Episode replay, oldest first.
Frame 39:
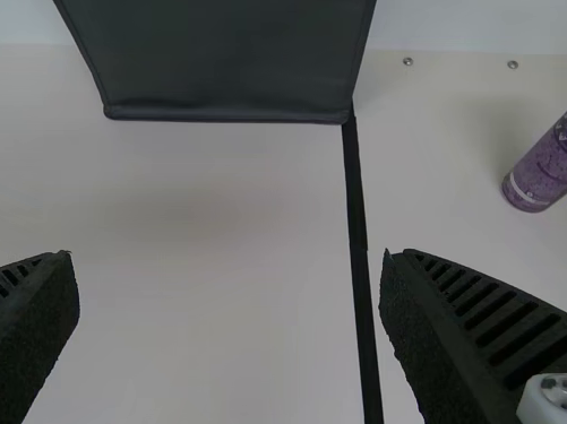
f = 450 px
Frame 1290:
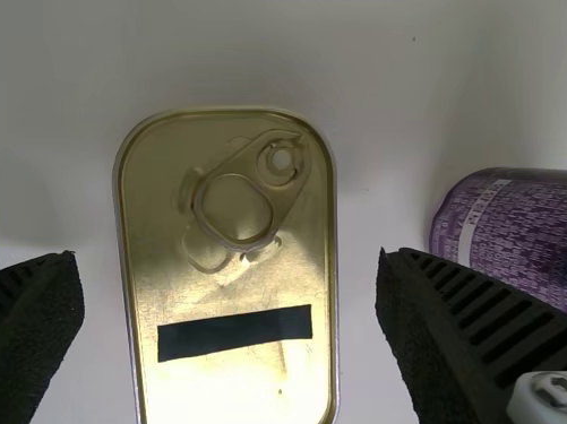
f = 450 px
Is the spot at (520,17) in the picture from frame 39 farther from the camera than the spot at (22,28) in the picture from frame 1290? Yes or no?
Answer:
Yes.
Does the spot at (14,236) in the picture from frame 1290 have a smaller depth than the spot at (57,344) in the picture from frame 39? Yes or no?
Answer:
No.
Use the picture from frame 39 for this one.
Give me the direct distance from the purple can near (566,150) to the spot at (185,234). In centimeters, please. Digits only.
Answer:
37.8
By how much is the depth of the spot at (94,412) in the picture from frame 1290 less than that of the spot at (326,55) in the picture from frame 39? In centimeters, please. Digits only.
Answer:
31.7
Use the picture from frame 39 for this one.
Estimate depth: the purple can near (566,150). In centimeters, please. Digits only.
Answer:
42.5
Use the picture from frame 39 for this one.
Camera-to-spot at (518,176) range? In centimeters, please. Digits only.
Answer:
49.3
